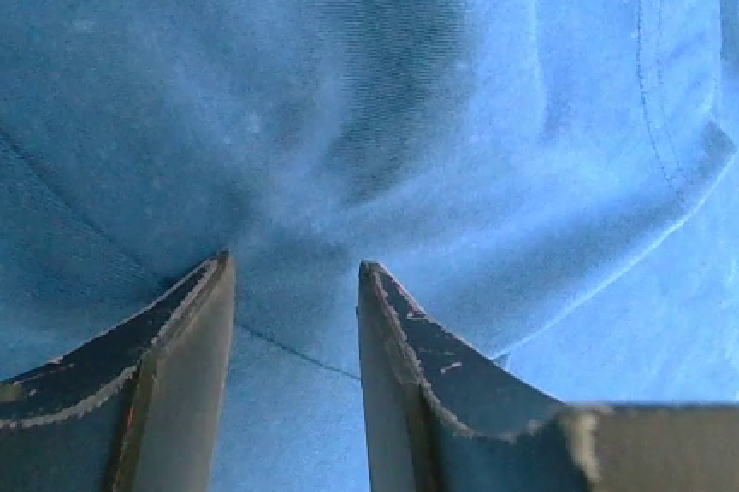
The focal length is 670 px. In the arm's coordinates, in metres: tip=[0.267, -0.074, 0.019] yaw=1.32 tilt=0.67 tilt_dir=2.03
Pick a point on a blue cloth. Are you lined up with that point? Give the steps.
Blue cloth: pixel (505, 40)
Going straight down, the gripper lands at: (276, 257)
Gap right in the picture: about 0.059 m
Gap up in the picture: about 0.045 m
Picture right, in the arm's axes = (cos(yaw), sin(yaw)) = (cos(1.32), sin(1.32)) = (0.248, 0.969)
Picture up, in the arm's axes = (-sin(yaw), cos(yaw)) = (-0.969, 0.248)
Move = gap right * picture right + gap up * picture up = 0.059 * (0.248, 0.969) + 0.045 * (-0.969, 0.248) = (-0.029, 0.068) m
New position = tip + move = (0.267, -0.074) + (-0.029, 0.068) = (0.238, -0.006) m
Length of the move = sqrt((-0.029)^2 + 0.068^2) = 0.074 m
Lined up (within 0.02 m)? 0.074 >= 0.02, so no
